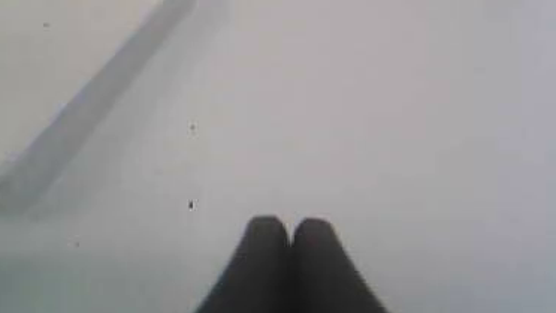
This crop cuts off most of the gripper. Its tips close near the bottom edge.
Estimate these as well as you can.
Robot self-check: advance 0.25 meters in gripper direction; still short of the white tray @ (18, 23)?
yes
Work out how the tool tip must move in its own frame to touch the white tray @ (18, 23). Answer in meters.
left 0.171 meters, down 0.053 meters, forward 0.378 meters
